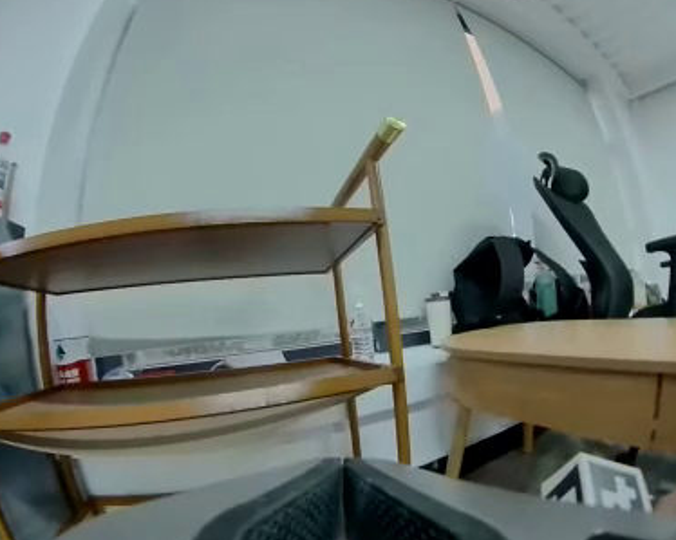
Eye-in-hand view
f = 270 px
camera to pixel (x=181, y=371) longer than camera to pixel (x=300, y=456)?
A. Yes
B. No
A
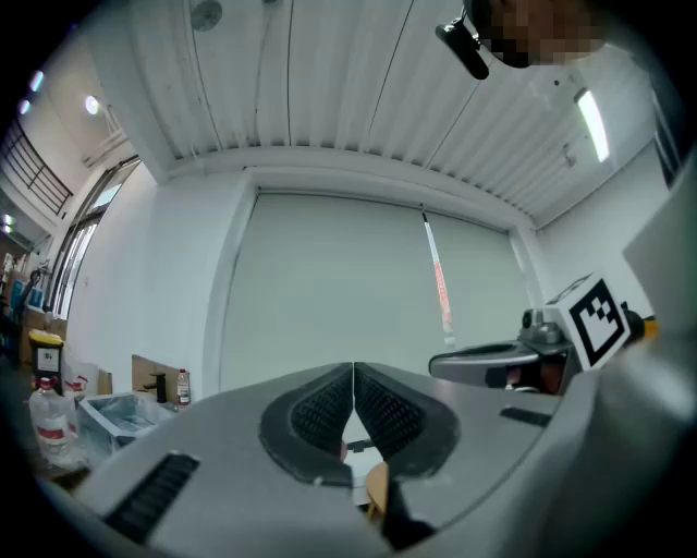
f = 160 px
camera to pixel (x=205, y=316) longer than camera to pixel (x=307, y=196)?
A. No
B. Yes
A
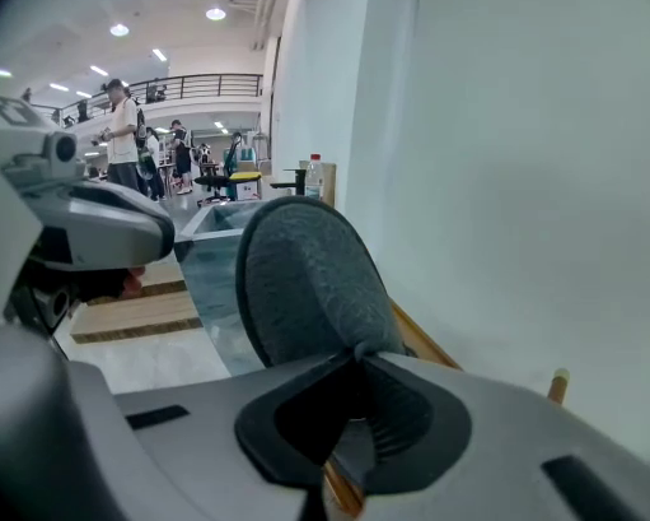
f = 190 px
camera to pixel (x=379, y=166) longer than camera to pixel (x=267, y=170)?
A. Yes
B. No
B
